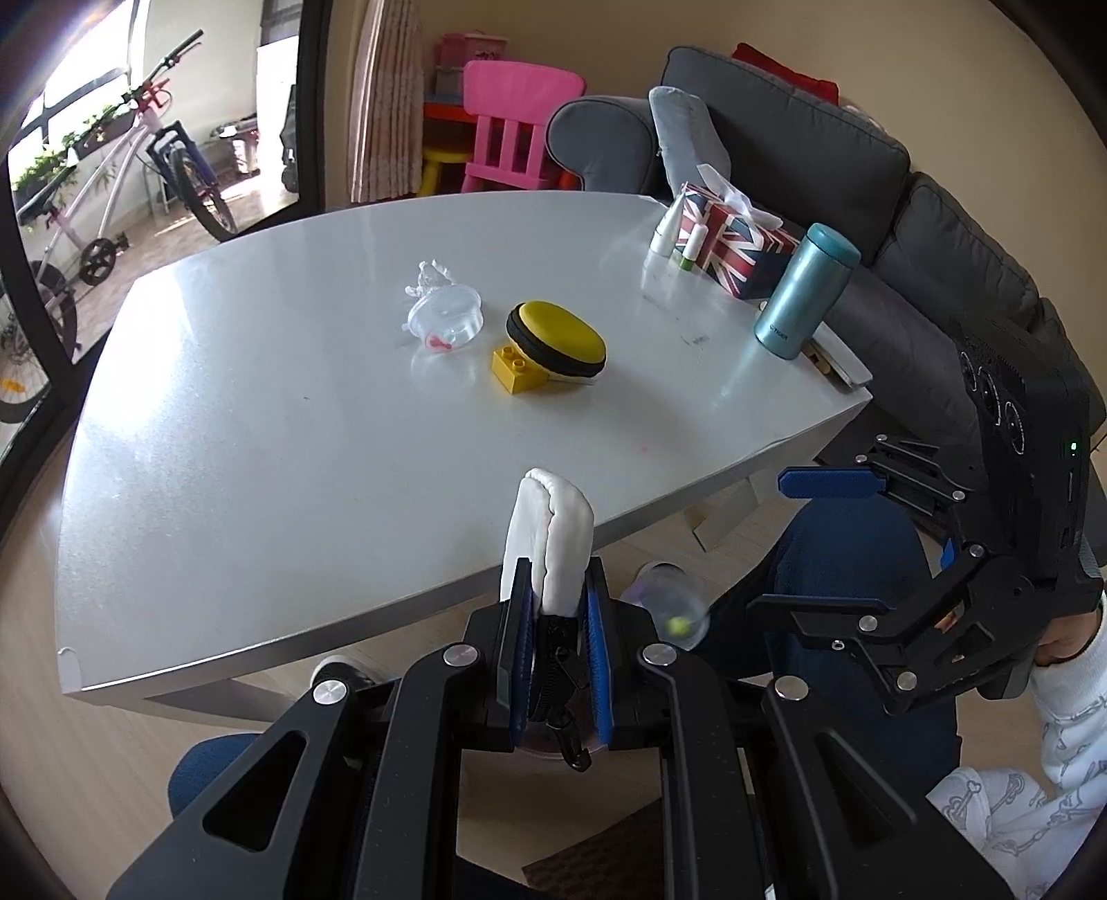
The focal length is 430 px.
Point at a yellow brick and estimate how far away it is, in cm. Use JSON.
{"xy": [515, 366], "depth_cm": 29.9}
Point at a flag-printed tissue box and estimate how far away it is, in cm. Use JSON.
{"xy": [733, 242], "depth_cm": 45.6}
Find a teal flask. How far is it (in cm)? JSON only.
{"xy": [806, 291], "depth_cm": 36.5}
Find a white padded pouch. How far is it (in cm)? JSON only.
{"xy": [549, 546], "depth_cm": 10.4}
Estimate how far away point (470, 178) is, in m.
1.10
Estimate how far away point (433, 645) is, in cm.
60.2
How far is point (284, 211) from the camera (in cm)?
106.4
